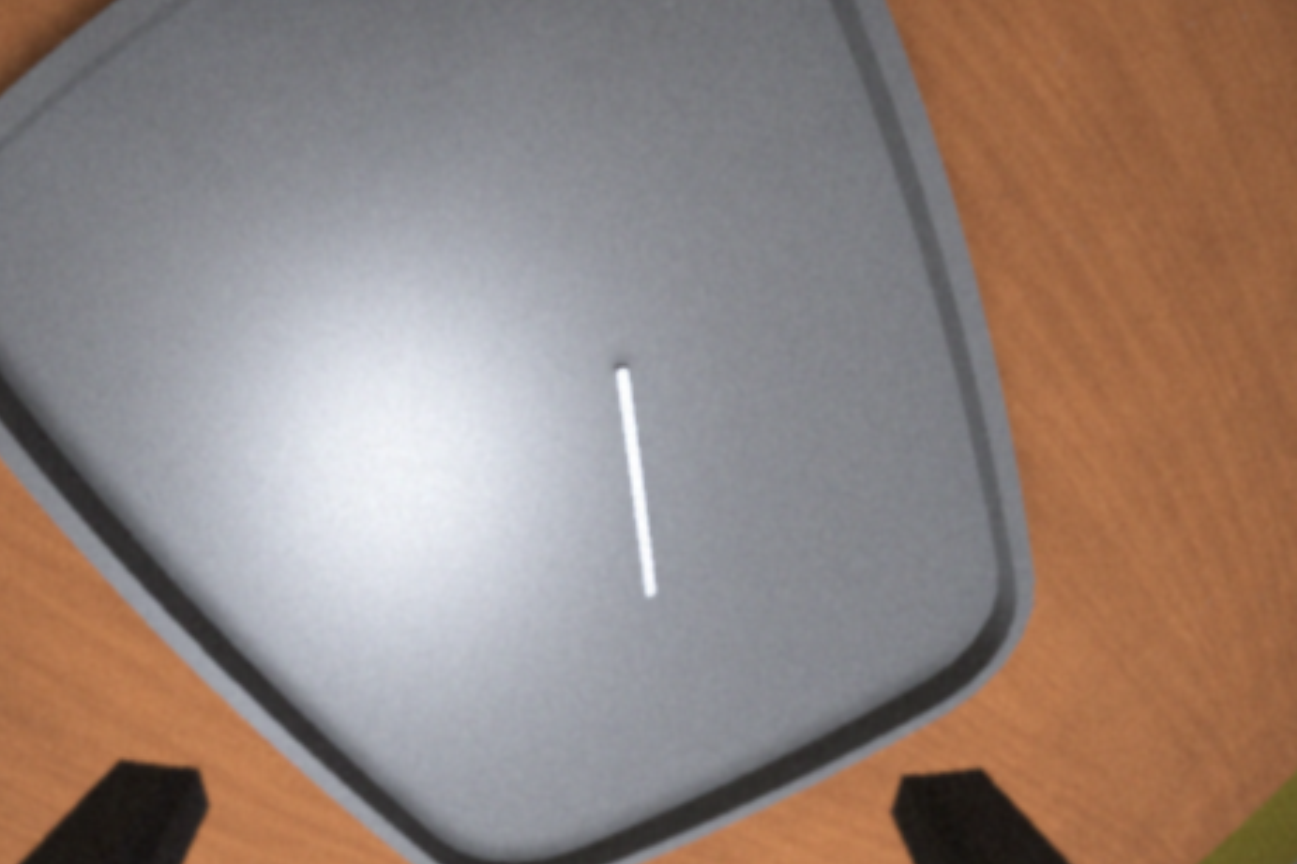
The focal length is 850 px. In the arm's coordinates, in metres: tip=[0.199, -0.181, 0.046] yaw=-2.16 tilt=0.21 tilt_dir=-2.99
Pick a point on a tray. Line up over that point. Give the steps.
Tray: at (443, 305)
Spot straight below the gripper: (478, 365)
Gap right in the picture ≈ -0.007 m
Gap up in the picture ≈ 0.014 m
Picture right, in the arm's axes = (cos(yaw), sin(yaw)) = (cos(-2.16), sin(-2.16)) = (-0.556, -0.831)
Picture up, in the arm's axes = (-sin(yaw), cos(yaw)) = (0.831, -0.556)
Move = gap right × picture right + gap up × picture up = -0.007 × (-0.556, -0.831) + 0.014 × (0.831, -0.556) = (0.016, -0.002) m
Target = tip + move = (0.199, -0.181) + (0.016, -0.002) = (0.215, -0.183) m
Distance to move = √(0.016² + (-0.002)²) = 0.016 m
Lined up already (within 0.02 m)? 0.016 < 0.02, so yes
